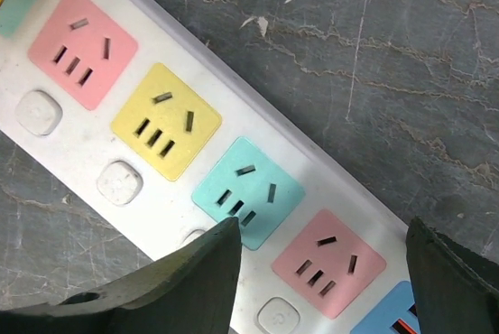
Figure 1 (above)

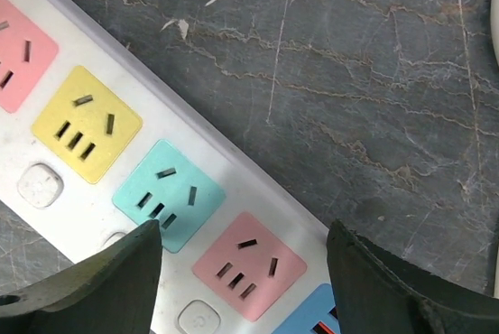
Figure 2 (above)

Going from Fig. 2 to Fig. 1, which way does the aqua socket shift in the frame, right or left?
right
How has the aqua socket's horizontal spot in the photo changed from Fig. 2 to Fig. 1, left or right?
right
